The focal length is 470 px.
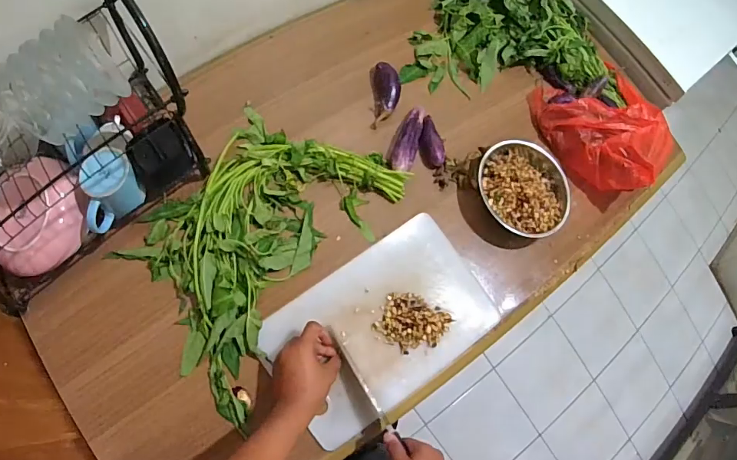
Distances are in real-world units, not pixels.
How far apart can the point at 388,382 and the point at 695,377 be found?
5.623 feet

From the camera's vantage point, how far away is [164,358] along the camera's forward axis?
67.7 cm

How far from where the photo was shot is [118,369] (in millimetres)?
654

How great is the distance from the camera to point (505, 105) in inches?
36.12

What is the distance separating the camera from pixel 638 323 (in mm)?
1627

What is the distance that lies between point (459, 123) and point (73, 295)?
2.522 feet

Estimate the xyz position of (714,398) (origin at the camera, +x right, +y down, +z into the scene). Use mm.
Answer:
(1491, 645, 1502)

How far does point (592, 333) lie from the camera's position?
1.609m

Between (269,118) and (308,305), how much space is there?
350mm

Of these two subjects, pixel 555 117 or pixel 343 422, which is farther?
pixel 555 117

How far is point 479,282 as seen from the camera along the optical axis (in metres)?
0.790

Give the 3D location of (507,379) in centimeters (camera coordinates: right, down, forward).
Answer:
(47.9, 49.4, 148.8)

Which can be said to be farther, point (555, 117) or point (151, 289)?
point (555, 117)

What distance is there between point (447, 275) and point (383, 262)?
11.2 cm

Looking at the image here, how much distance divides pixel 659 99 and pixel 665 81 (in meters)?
0.052

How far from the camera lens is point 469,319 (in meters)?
0.764

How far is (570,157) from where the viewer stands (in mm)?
880

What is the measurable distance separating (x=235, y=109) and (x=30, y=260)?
450mm

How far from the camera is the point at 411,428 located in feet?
4.585

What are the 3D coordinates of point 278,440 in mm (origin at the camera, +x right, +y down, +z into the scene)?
(-109, 258, 532)
